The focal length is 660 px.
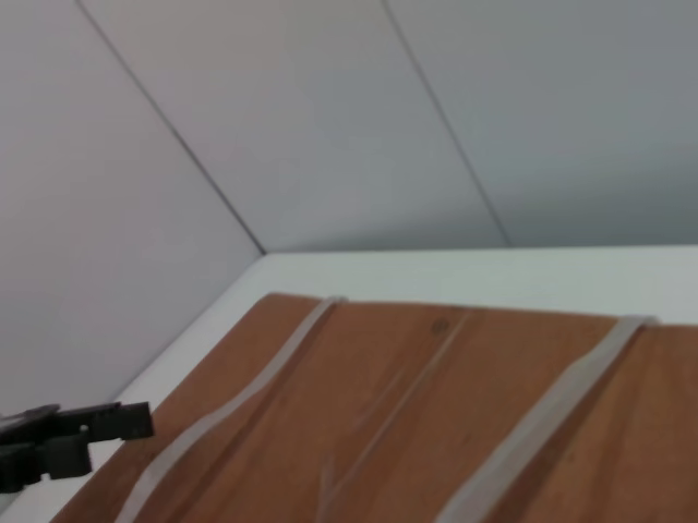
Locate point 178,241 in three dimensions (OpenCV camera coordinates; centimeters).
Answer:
(-24.4, -3.0, 90.5)

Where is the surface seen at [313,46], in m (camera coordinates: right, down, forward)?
(-0.045, -0.228, 0.697)

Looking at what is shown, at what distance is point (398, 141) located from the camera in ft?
2.381

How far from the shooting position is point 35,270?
2.586 ft

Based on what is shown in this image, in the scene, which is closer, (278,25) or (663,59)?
(663,59)

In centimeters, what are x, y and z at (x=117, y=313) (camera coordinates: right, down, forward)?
(-30.6, 6.4, 84.9)

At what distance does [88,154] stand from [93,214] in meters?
0.075

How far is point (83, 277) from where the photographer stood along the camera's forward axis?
2.699 feet

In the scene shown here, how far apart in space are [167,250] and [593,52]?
1.944ft

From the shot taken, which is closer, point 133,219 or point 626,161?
point 626,161

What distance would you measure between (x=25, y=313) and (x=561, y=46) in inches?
25.44

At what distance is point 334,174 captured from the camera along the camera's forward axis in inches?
31.70

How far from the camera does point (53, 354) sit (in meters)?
0.797

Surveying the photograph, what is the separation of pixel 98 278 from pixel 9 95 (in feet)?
0.776

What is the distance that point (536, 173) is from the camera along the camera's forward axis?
64.7cm

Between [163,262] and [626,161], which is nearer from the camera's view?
[626,161]

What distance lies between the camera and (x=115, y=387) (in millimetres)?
842

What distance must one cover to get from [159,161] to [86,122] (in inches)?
4.02

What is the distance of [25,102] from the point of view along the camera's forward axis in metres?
0.785

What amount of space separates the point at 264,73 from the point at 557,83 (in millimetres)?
336

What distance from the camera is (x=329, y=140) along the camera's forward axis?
0.771m
